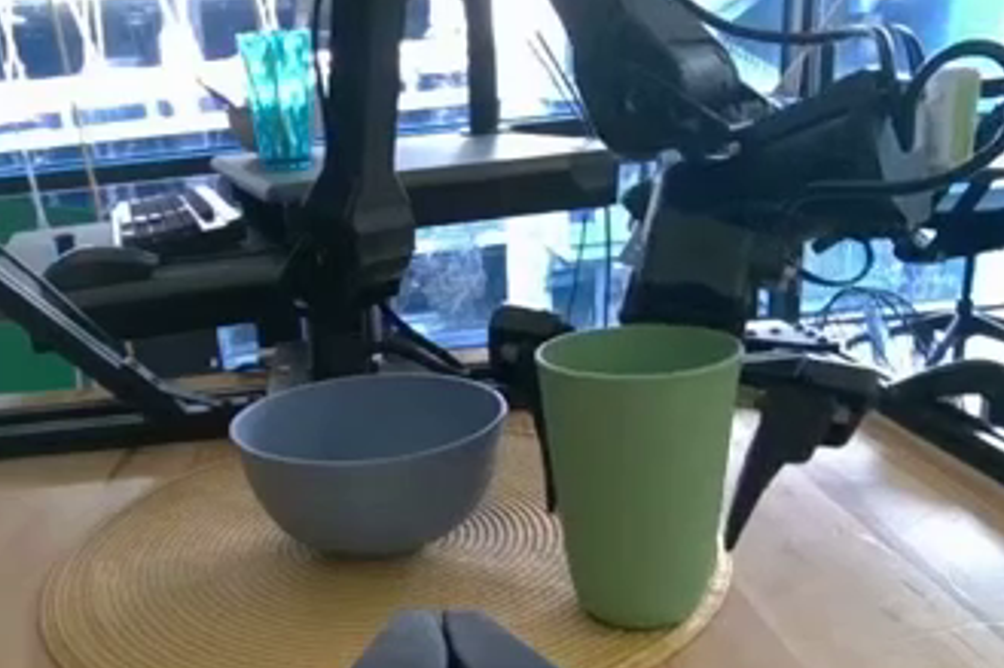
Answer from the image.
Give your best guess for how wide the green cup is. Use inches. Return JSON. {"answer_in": 2.7}
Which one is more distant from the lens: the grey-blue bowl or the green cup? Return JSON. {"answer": "grey-blue bowl"}
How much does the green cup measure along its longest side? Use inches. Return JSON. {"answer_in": 5.3}
